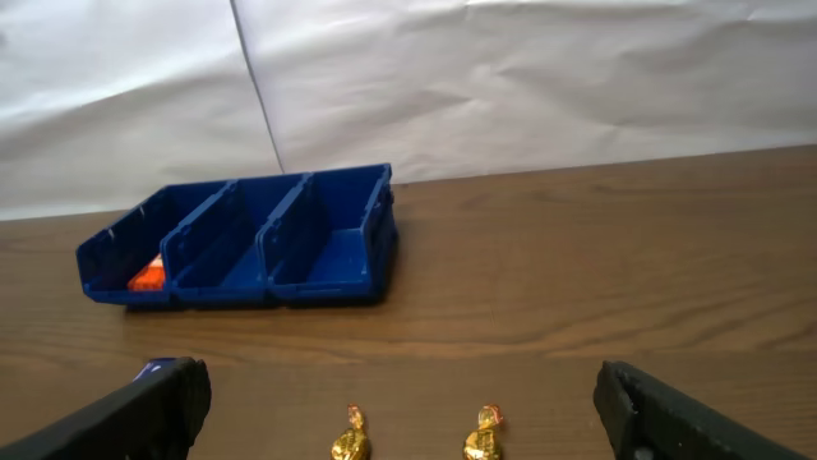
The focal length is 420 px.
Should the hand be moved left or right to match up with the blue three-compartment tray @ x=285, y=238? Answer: left
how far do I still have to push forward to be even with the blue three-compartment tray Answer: around 27.7 cm
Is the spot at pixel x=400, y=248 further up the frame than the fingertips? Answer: yes
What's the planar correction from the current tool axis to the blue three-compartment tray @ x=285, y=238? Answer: left: 12.2 cm and down: 12.1 cm
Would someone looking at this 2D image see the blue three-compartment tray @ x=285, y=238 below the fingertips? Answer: no
